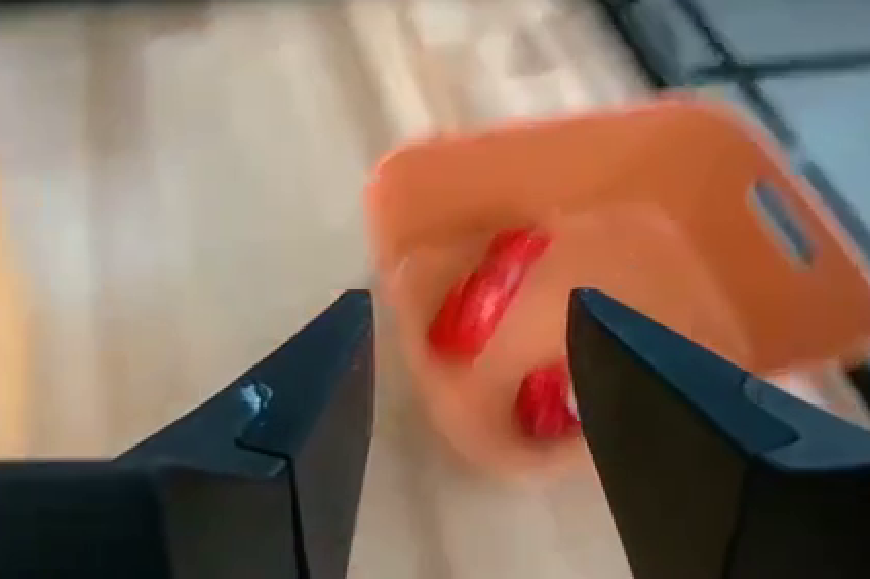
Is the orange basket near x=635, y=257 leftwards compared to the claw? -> no
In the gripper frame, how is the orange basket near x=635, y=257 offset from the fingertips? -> 0.103 m to the right; 0.096 m down; 0.236 m forward
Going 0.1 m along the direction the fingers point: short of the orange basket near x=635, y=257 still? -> yes
